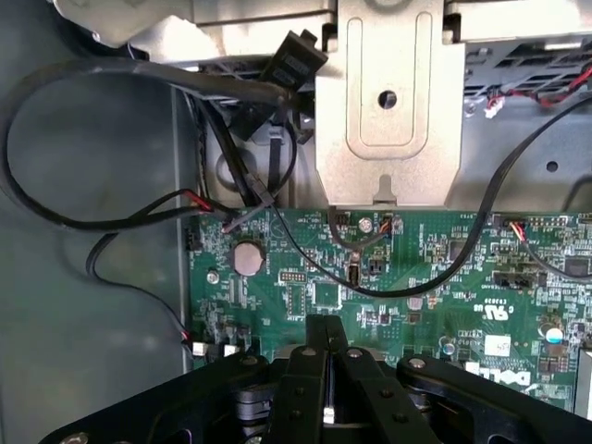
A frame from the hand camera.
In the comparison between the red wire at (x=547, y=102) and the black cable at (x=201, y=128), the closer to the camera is the red wire.
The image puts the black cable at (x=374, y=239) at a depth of 21.1 centimeters.
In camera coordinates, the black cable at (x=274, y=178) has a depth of 23.6 centimeters.
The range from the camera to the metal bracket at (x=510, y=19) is 11.6 centimeters.
